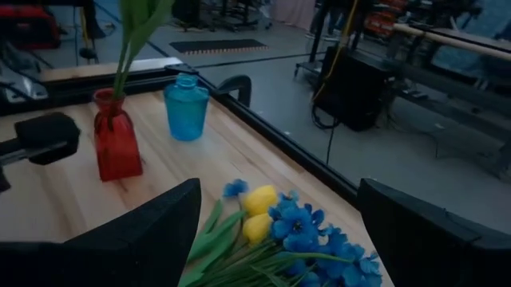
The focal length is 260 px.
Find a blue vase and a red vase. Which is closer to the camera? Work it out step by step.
Blue vase: pixel (186, 104), depth ≈ 38.9 cm
Red vase: pixel (114, 139), depth ≈ 31.4 cm
Depths: 31.4 < 38.9
Closer: red vase
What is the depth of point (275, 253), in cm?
23.1
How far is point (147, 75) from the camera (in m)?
0.570
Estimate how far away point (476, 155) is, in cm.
220.7
